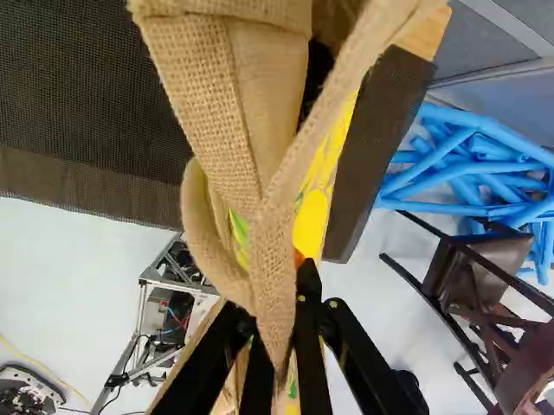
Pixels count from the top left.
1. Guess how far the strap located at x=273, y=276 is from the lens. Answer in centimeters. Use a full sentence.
Along the camera's viewing axis, the strap located at x=273, y=276 is 11.6 centimeters out.
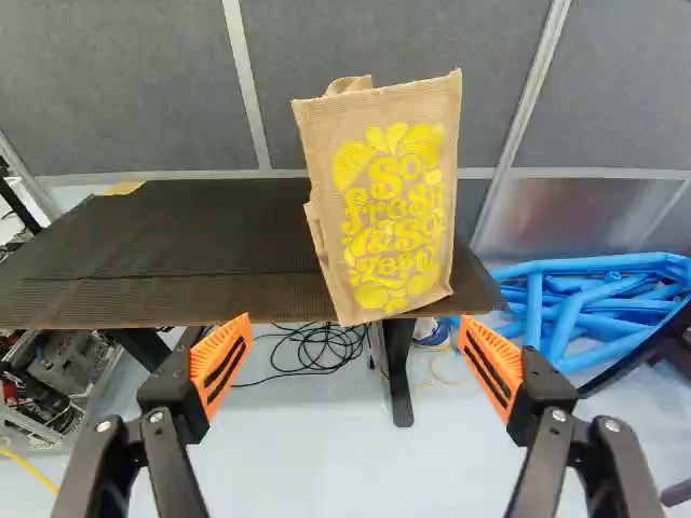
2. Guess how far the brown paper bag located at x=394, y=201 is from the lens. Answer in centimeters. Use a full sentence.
Along the camera's viewing axis, the brown paper bag located at x=394, y=201 is 34.9 centimeters out.
